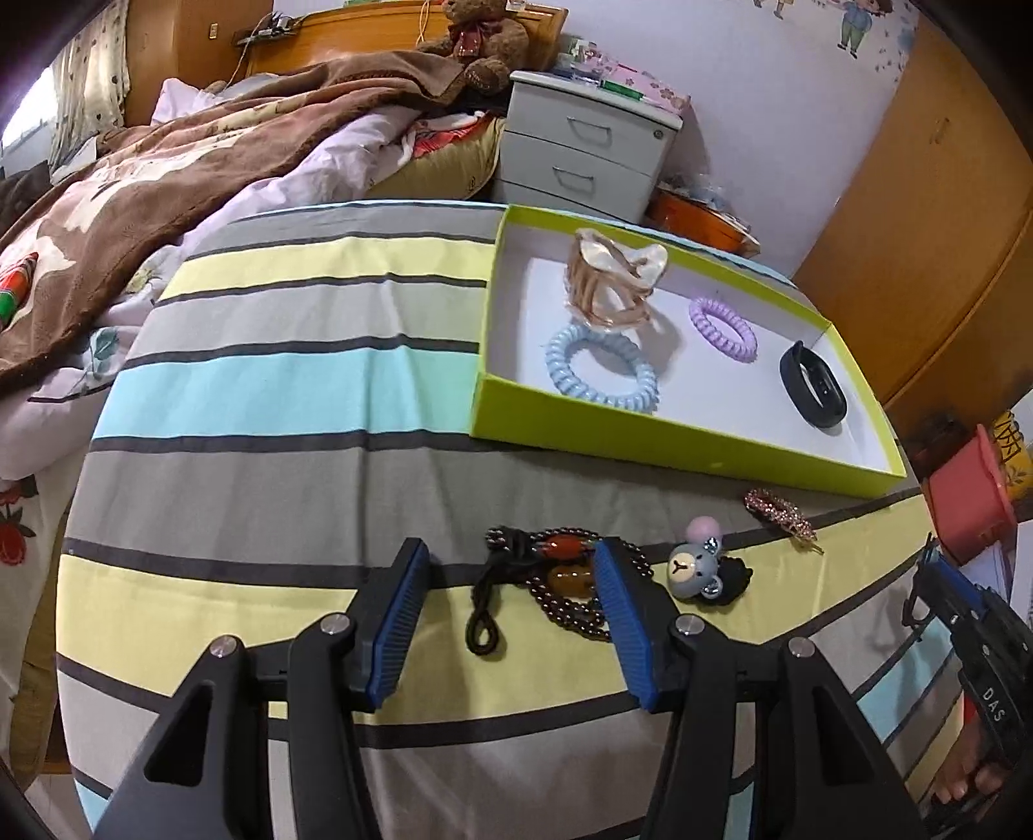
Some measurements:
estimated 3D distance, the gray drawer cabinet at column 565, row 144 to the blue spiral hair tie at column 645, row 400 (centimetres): 87.9
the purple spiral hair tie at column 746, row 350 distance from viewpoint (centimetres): 21.5
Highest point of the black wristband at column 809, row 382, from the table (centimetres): 1.7
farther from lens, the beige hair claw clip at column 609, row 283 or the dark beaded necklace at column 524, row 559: beige hair claw clip
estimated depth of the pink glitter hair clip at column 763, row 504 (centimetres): 15.4
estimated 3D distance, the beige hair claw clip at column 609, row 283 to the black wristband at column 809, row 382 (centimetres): 19.5
